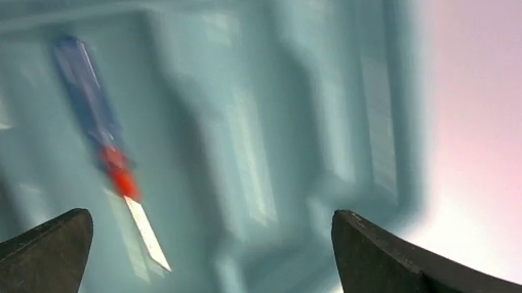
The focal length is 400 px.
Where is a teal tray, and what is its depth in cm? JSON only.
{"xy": [258, 60], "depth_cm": 35.6}
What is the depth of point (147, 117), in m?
0.296
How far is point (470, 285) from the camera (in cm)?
7.7
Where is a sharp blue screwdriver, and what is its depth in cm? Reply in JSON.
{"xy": [87, 96], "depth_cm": 28.3}
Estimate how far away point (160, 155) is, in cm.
30.5
